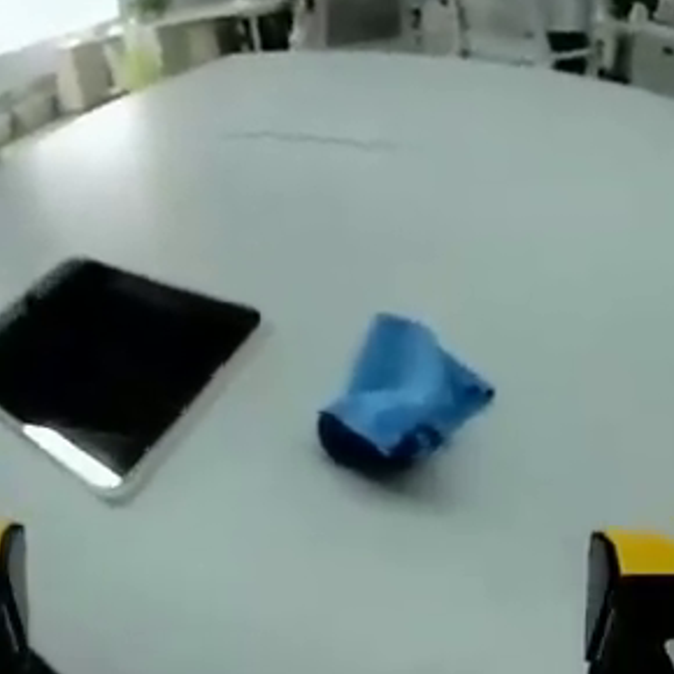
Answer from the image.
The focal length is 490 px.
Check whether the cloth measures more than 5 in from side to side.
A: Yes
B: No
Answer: B
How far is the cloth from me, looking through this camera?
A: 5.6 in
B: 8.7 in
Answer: B
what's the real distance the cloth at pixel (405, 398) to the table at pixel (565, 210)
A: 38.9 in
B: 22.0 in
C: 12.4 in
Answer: C
